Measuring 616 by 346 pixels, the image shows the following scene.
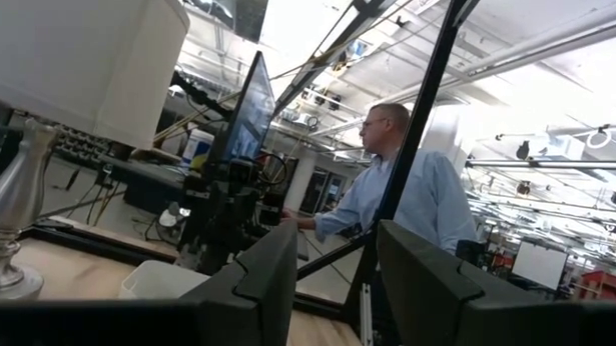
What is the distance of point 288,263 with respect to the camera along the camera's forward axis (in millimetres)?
83

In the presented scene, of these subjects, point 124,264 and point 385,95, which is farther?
point 385,95

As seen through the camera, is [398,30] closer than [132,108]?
No

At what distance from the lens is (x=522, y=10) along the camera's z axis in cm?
257.4

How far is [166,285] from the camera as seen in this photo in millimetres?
521

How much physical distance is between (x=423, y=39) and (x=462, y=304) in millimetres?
3513

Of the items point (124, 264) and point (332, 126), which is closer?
point (124, 264)

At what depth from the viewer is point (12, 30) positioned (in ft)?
0.978

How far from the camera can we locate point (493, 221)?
15.757 feet

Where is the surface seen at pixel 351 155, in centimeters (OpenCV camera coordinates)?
(67.7, -27.4, 510.9)

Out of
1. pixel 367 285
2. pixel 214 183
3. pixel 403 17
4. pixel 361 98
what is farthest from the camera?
pixel 361 98

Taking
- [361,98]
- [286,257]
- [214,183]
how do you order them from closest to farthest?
1. [286,257]
2. [214,183]
3. [361,98]

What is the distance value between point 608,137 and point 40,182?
4.707 meters

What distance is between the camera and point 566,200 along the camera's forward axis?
14.523 ft

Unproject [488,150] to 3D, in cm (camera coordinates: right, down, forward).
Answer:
(264.4, -33.0, 472.0)

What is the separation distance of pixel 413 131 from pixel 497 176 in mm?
5074

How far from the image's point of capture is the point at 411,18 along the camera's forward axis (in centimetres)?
292.9

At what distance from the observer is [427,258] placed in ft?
0.247

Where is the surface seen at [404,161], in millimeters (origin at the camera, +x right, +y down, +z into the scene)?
(205, -24, 690)

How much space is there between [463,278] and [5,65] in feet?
1.337

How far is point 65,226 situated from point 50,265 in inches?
5.90

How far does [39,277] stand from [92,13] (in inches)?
13.33

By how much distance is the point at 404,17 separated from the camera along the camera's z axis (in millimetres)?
2962
